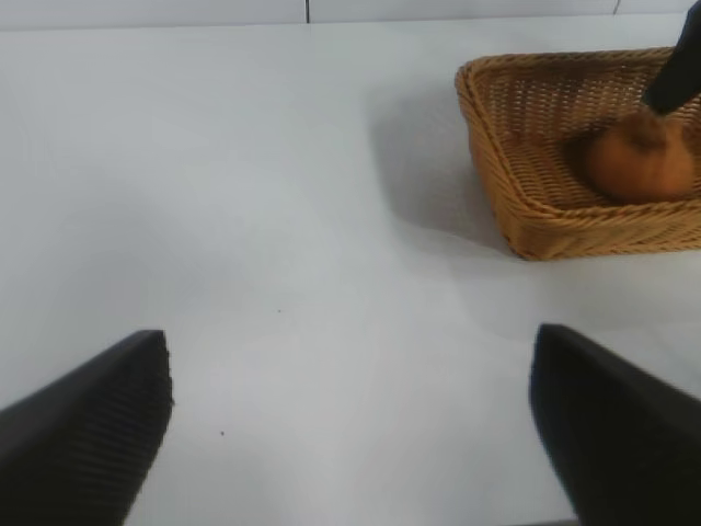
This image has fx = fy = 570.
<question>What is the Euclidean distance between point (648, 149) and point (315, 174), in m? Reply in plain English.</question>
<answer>distance from point (648, 149) to point (315, 174) is roughly 0.280 m</answer>
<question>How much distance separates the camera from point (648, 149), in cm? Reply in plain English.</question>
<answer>Point (648, 149) lies at roughly 46.3 cm from the camera.</answer>
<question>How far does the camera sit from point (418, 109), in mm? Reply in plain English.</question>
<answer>From the lens, point (418, 109) is about 584 mm away.</answer>
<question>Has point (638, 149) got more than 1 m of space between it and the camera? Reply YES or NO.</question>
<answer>NO</answer>
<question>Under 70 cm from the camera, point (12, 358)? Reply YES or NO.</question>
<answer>YES</answer>
